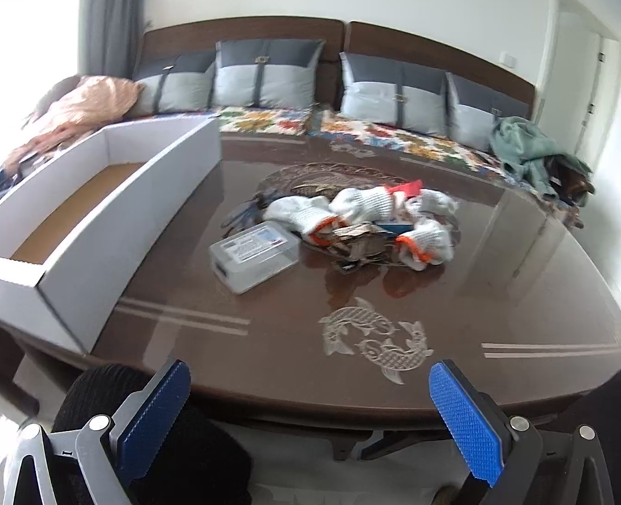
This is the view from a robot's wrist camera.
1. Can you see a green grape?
No.
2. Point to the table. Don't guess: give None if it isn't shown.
(523, 282)
